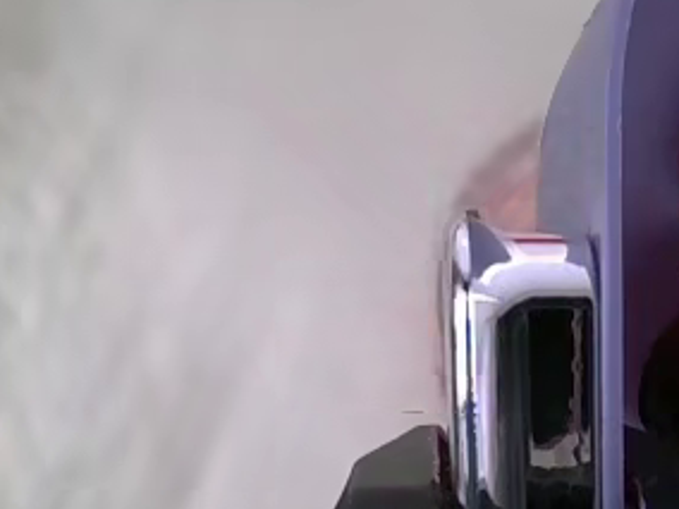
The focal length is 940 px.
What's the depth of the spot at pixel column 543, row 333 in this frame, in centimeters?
Measured from the camera, the spot at pixel column 543, row 333 is 7 cm away.
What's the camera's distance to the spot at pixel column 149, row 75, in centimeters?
Along the camera's viewing axis, the spot at pixel column 149, row 75 is 28 cm out.
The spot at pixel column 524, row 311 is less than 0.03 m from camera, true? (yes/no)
no
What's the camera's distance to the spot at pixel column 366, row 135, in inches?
The estimated depth of the spot at pixel column 366, row 135 from the camera is 10 in.
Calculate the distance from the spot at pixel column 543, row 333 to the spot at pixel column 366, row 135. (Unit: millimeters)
The direct distance between the spot at pixel column 543, row 333 and the spot at pixel column 366, row 135 works out to 197 mm.
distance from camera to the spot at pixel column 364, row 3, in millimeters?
The spot at pixel column 364, row 3 lies at roughly 273 mm from the camera.
